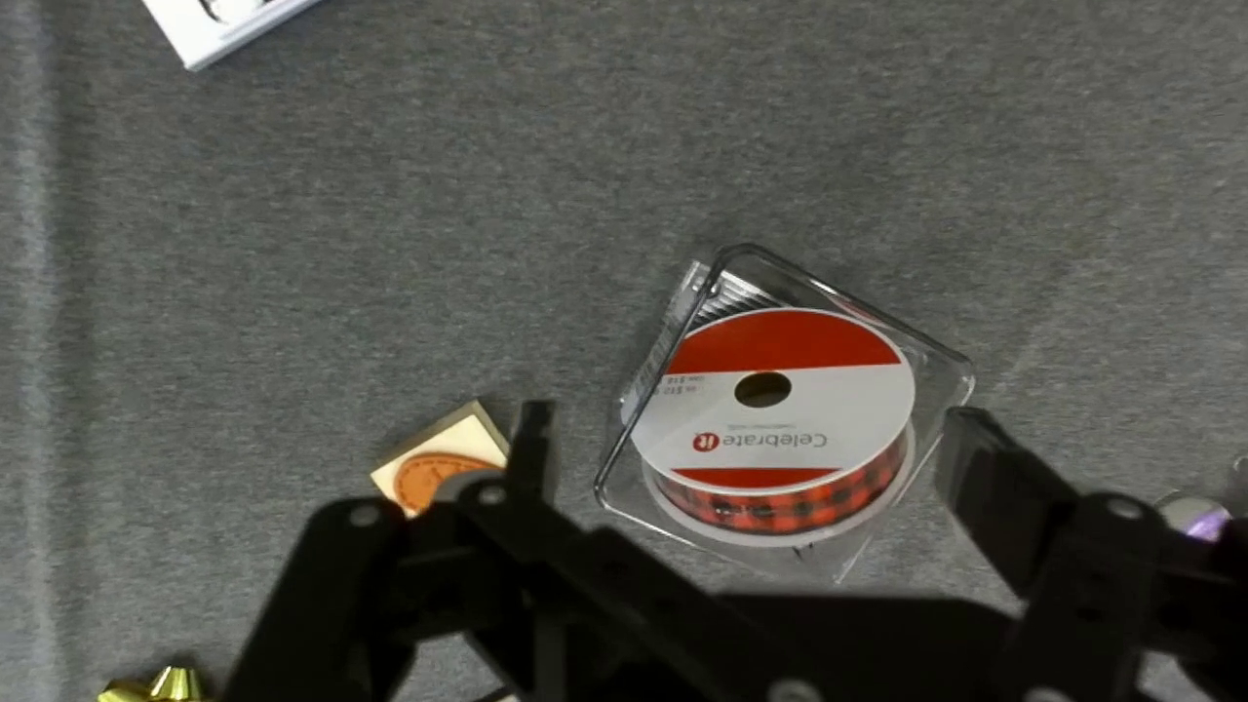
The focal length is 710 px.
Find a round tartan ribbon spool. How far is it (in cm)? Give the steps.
Pixel: (773, 440)
Edge pixels: (639, 418), (907, 426)
Apparent span = √((907 - 639)² + (426 - 418)²) = 268 px
Actual span ≈ 8.5 cm
Distance = focal length · actual span / apparent span = 710 · 8.5 / 268 = 22.5 cm
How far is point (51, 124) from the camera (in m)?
0.256
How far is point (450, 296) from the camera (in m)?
0.291
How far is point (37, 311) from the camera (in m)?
0.276
